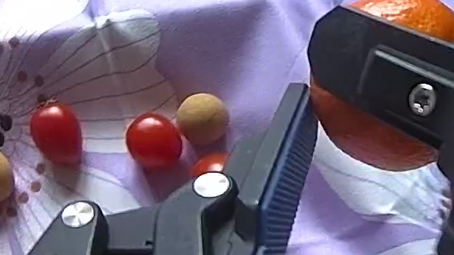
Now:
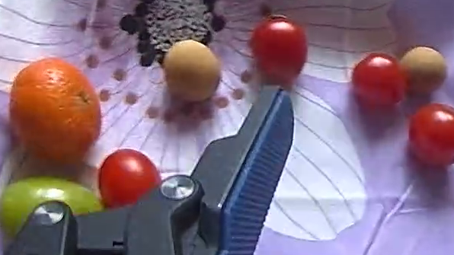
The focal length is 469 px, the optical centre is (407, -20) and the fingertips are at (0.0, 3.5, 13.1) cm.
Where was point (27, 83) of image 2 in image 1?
out of view
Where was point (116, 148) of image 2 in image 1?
out of view
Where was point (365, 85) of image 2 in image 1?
[138, 151]
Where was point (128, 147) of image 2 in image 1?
out of view
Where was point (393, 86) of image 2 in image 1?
[167, 144]
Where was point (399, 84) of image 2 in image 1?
[175, 139]
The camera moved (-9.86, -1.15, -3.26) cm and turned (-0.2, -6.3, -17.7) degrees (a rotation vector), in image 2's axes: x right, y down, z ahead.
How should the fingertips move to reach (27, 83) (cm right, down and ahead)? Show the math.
In image 1: out of view, so can't triangulate
Depth ≈ 12.5 cm
Right of the camera ≈ -13.7 cm
Down from the camera ≈ 3.7 cm
From the fingertips = (right, down, depth) - fingertips = (-13.7, 3.7, 12.5) - (0.0, 3.5, 13.1) = (-13.7, 0.2, -0.6) cm
Would closing now pinch that exact spot? no
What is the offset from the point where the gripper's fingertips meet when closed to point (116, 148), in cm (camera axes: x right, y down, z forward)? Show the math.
In image 1: out of view, so can't triangulate
Depth ≈ 15.9 cm
Right of the camera ≈ -12.1 cm
Down from the camera ≈ 7.0 cm
From the fingertips = (right, down, depth) - fingertips = (-12.1, 7.0, 15.9) - (0.0, 3.5, 13.1) = (-12.1, 3.5, 2.8) cm
Would closing now pinch that exact spot? no
